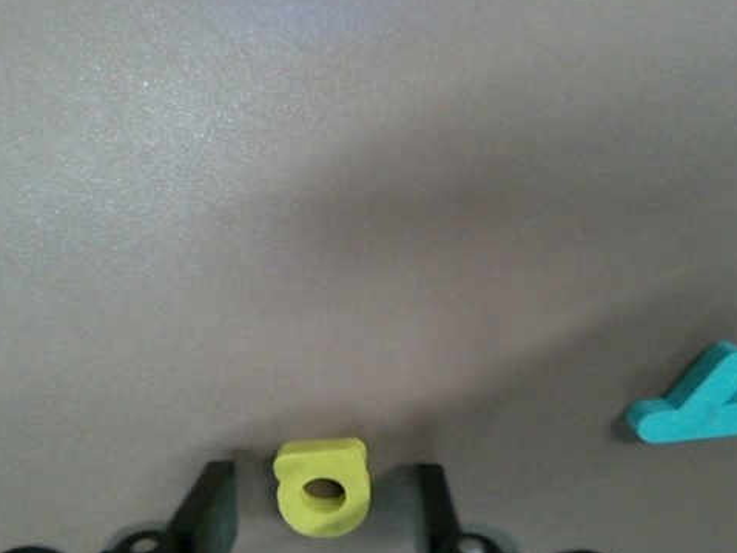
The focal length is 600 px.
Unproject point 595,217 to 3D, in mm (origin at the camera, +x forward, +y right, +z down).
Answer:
(148, 56, -15)

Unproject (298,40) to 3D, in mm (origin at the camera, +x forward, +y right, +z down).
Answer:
(142, -17, -56)

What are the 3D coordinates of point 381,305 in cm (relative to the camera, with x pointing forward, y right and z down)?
(15.3, 0.3, 0.8)

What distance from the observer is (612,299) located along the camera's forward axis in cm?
15.2

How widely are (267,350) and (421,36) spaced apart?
0.087 m

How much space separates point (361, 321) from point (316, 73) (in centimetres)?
6.2

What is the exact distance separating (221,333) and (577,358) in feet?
0.305

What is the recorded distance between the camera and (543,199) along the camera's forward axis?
148 millimetres

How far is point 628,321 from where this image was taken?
153 mm

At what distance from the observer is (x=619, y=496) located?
0.162 meters

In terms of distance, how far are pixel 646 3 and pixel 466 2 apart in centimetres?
4.2

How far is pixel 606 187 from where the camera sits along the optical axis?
0.147 m

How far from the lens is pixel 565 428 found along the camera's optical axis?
159mm

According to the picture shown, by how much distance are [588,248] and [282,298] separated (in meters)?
0.078

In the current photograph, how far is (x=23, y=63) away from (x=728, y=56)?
0.169 meters

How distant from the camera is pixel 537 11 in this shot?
0.140 m

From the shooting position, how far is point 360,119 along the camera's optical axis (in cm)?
14.5

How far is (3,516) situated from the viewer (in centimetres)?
16.7
